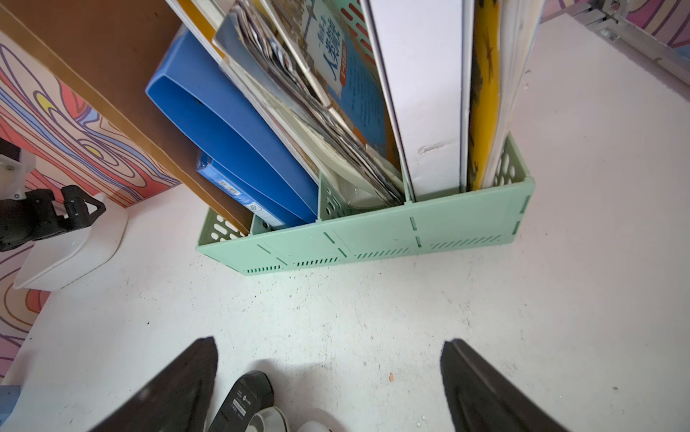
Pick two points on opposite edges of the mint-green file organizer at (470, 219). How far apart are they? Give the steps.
Actual size ≈ 32.4 cm
Edge pixels: (208, 256), (535, 183)
Size in the image = sqrt((535 - 208)^2 + (256 - 183)^2) = 335 px
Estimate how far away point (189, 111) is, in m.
0.18
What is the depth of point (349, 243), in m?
0.25
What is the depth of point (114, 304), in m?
0.46
